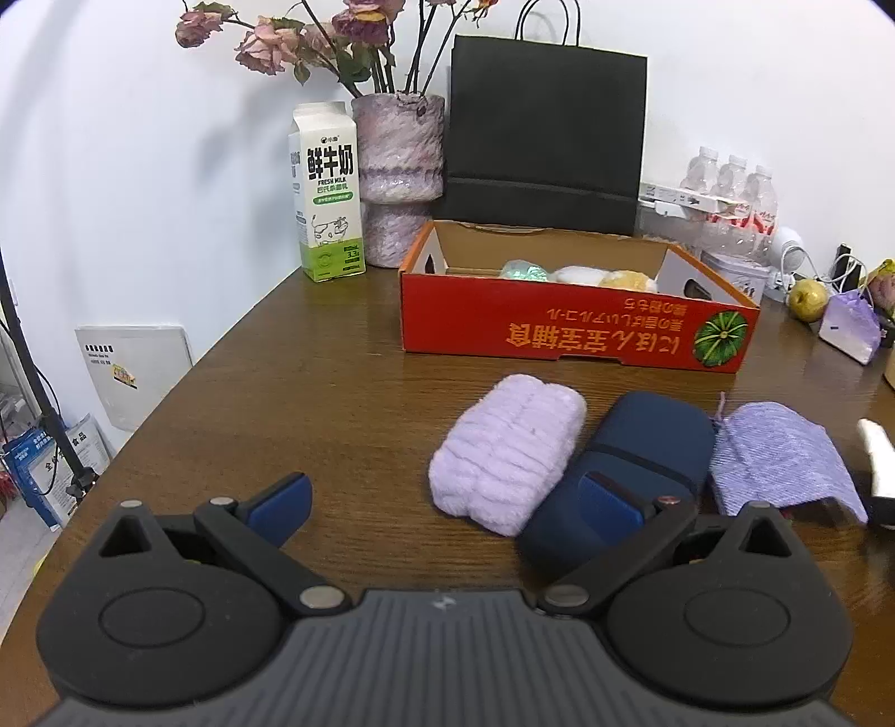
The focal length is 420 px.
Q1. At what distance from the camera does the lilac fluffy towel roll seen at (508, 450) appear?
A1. The camera is 0.189 m from the lilac fluffy towel roll seen at (508, 450).

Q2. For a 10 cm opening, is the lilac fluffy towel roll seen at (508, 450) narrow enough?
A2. yep

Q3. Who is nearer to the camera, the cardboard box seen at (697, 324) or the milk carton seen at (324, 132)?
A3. Pretty sure it's the cardboard box.

